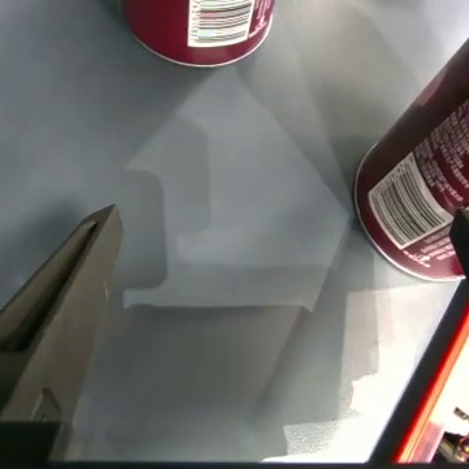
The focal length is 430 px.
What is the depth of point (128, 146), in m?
0.161
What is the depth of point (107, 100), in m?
0.165
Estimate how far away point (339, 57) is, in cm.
18.7
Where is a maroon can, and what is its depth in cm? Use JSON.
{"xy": [201, 33], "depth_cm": 15.3}
